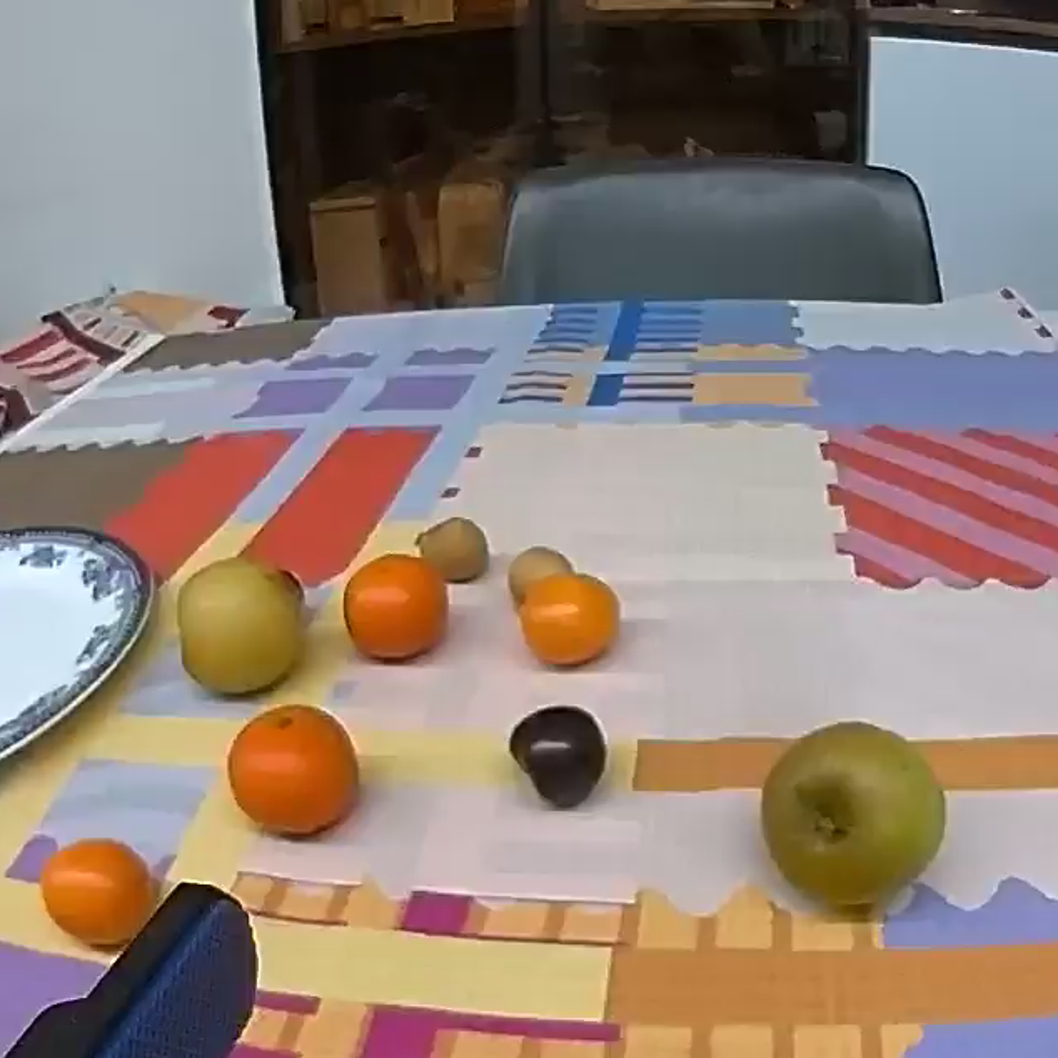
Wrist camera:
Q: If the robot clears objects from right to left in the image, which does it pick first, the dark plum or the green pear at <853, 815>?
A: the green pear
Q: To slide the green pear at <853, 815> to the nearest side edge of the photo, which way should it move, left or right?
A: right
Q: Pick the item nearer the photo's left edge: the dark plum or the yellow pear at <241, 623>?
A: the yellow pear
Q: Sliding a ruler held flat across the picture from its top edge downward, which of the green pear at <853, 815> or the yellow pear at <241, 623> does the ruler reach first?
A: the yellow pear
